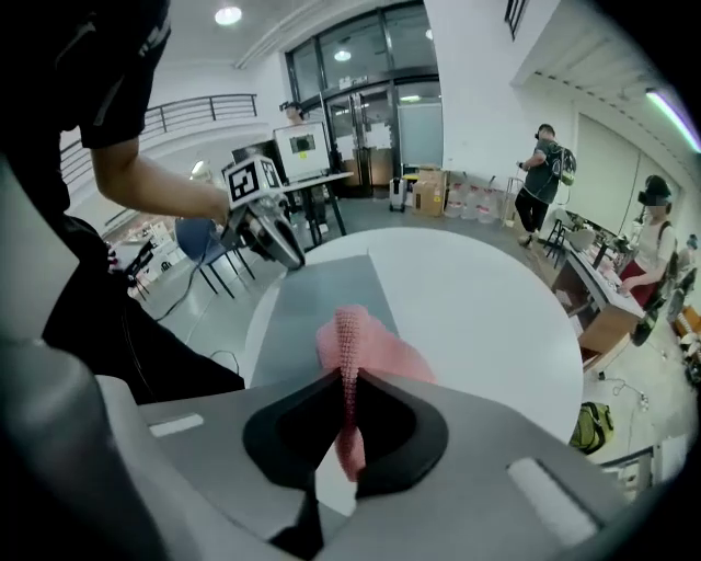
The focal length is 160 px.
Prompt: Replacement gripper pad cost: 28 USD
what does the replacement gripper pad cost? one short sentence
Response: The replacement gripper pad costs 28 USD.

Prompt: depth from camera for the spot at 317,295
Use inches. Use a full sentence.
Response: Looking through the camera, the spot at 317,295 is about 9.0 inches away.

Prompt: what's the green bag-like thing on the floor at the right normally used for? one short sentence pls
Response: It is normally used for carrying belongings.

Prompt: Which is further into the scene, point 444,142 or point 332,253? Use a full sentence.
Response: For point 444,142 versus point 332,253, the deeper object is point 444,142.

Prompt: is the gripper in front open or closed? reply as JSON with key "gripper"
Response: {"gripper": "closed"}

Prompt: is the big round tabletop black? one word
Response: No

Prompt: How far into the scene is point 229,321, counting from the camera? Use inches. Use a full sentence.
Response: Point 229,321 lies at roughly 47.4 inches from the camera.

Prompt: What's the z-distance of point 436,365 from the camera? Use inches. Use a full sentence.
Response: From the lens, point 436,365 is about 6.0 inches away.

